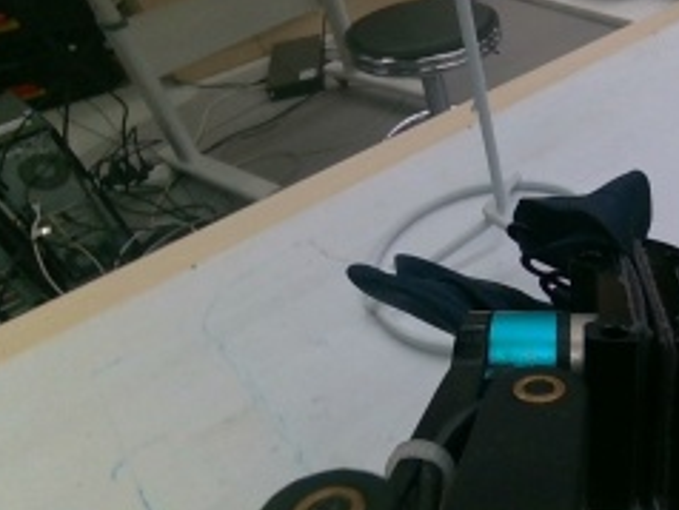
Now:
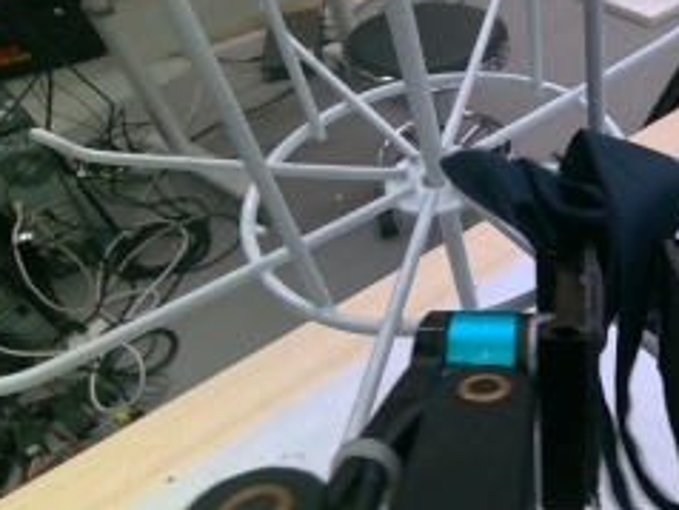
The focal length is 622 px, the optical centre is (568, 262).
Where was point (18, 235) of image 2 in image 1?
[37, 230]
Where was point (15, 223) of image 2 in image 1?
[34, 222]
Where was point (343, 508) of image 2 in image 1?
on the gripper
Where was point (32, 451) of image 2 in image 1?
hidden
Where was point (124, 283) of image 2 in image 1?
hidden
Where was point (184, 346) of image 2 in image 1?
hidden
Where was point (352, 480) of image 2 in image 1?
on the gripper
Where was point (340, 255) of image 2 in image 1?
hidden
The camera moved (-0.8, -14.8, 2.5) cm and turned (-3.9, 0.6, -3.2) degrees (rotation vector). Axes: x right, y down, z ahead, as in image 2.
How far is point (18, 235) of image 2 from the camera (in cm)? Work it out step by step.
In image 1: (37, 230)
Lens distortion: small
Without the rotation = (37, 230) rotated by (3.9, -0.6, 3.2) degrees = (25, 157)
Disparity in y = 157 - 235 = -78 px
Pixels from centre = 157 - 262 = -105 px
Depth = (focal length · move down - pixels from centre · move ahead) / disparity = (622 · (-14.8) - (-105) · 2.5) / (-78) = (-9205.6 - (-262.5)) / (-78) = -8943.1 / (-78) = 114.7 cm
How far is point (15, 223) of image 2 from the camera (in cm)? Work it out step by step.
In image 1: (34, 222)
Lens distortion: small
Without the rotation = (34, 222) rotated by (3.9, -0.6, 3.2) degrees = (22, 148)
Disparity in y = 148 - 223 = -75 px
Pixels from centre = 148 - 262 = -114 px
Depth = (focal length · move down - pixels from centre · move ahead) / disparity = (622 · (-14.8) - (-114) · 2.5) / (-75) = (-9205.6 - (-285)) / (-75) = -8920.6 / (-75) = 118.9 cm
